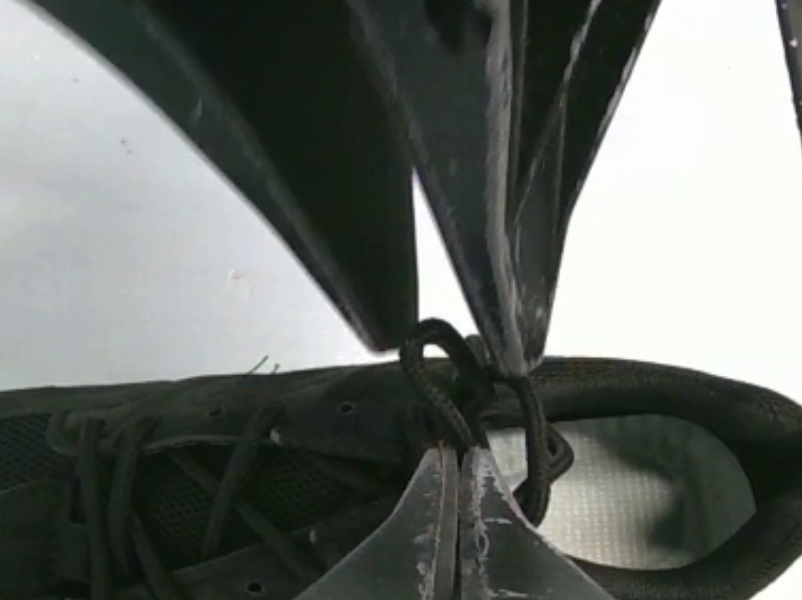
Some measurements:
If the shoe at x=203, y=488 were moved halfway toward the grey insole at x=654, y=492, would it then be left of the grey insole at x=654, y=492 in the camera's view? yes
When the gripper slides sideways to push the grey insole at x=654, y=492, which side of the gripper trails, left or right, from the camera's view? left
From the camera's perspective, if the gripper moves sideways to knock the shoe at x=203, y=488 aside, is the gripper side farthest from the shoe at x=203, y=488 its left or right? right
